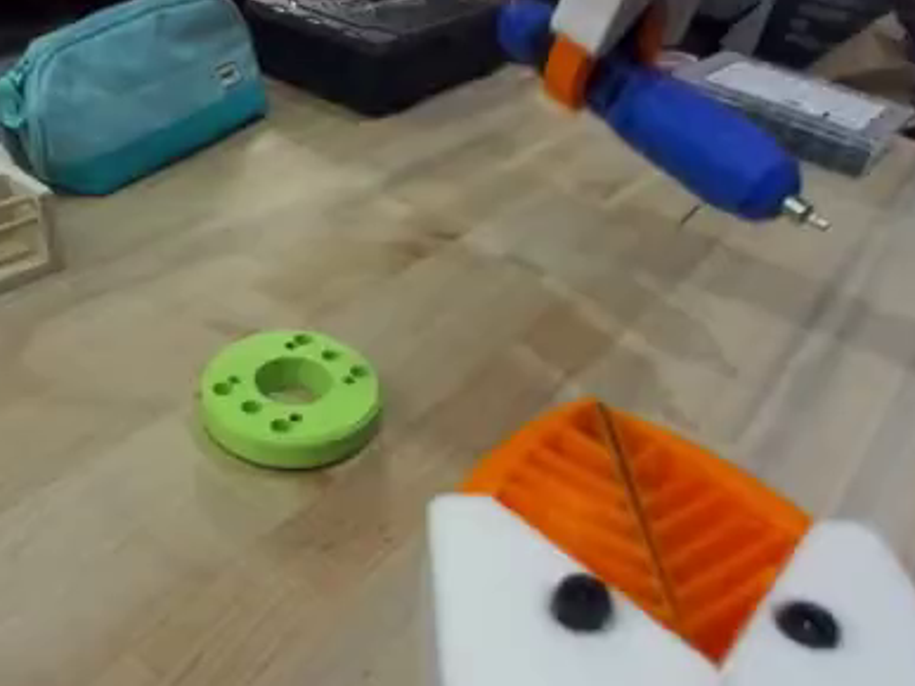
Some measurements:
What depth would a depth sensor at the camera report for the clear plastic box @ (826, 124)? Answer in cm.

Roughly 75.3 cm from the viewpoint.

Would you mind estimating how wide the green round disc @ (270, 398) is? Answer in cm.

It measures about 8.5 cm.

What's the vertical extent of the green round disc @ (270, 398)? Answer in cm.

I'd say 2.2 cm.

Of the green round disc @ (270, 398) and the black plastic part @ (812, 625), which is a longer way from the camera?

I think the green round disc.

